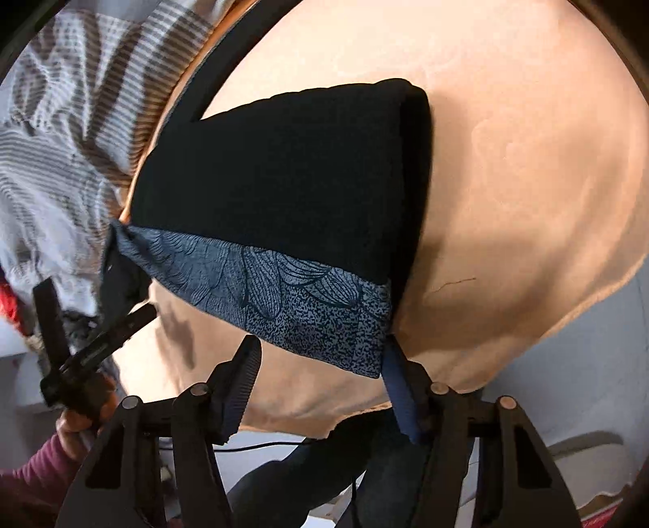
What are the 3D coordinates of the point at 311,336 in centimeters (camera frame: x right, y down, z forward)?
(-0.4, 3.0, 11.9)

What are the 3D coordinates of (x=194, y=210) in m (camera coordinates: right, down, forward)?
(-0.087, -0.044, 0.156)

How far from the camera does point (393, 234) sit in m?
0.091

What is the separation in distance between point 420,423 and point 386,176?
0.084 meters

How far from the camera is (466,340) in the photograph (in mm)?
95

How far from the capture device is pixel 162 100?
0.927 ft

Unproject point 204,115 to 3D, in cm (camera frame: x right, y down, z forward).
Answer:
(-11.5, -15.6, 19.5)

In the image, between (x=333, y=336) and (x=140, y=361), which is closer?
(x=333, y=336)

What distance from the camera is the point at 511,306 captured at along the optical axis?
0.274ft

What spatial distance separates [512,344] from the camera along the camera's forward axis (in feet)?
0.272

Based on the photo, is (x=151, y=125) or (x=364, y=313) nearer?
(x=364, y=313)

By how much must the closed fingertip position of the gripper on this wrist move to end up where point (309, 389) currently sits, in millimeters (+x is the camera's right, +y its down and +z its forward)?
(-8, 34, 13)

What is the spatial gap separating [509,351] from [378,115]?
0.114 m

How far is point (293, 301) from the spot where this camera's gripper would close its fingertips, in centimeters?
2.8

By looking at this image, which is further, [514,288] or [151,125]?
[151,125]

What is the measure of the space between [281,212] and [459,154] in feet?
0.286

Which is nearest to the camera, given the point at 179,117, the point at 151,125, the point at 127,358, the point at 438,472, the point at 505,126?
the point at 438,472

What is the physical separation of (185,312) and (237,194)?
0.509ft

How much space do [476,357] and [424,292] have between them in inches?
1.56

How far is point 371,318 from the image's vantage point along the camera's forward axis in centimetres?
9.9

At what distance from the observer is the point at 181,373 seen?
248 millimetres

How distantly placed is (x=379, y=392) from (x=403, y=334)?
0.114 feet

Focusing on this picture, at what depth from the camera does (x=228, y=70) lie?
0.573 ft

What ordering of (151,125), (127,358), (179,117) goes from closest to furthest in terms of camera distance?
(179,117), (151,125), (127,358)

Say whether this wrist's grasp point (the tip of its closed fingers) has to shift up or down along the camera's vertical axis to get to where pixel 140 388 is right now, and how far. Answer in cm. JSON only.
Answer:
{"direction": "down", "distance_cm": 20.5}

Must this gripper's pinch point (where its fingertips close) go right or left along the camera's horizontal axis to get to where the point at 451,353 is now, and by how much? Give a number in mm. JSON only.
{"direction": "right", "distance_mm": 58}

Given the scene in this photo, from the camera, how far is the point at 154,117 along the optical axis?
0.302m
